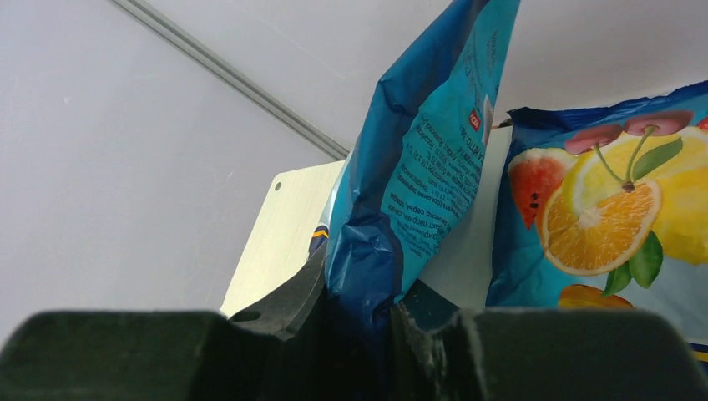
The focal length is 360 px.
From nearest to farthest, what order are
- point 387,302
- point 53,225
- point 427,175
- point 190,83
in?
point 387,302
point 427,175
point 53,225
point 190,83

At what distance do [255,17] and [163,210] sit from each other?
40.0 cm

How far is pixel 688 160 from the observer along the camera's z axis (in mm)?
121

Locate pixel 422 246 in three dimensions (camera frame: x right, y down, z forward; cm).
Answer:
(1.9, 1.3, 10.8)

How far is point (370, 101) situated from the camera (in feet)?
2.44

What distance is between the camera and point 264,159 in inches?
33.35

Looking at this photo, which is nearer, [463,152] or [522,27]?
[463,152]

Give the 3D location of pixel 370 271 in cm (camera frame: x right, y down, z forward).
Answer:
(0.3, 1.6, 9.0)

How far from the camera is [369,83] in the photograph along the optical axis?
0.69 metres

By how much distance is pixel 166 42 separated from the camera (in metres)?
0.71

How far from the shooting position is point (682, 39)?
0.44m

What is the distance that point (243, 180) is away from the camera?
2.663 feet

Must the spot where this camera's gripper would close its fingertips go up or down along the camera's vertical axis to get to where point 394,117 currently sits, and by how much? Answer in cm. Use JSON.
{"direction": "up", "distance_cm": 4.2}

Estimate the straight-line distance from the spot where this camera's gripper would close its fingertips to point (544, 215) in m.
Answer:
0.08

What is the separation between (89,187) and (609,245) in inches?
29.29

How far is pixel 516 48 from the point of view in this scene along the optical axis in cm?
52.0

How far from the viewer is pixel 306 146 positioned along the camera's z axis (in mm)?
928

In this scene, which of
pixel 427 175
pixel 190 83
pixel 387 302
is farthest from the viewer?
pixel 190 83

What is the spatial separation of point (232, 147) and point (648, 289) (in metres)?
0.79

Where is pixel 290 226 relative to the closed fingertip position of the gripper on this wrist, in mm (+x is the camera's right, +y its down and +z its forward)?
(-68, 4, 218)

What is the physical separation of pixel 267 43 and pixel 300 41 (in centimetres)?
7.5

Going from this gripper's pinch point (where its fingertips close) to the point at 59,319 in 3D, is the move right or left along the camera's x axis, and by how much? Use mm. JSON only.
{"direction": "left", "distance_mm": 29}

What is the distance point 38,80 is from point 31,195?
0.19 metres

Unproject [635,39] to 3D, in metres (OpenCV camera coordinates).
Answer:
(0.355, -0.211, 0.456)

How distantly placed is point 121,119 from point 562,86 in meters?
0.76

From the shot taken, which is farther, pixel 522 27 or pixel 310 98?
pixel 310 98
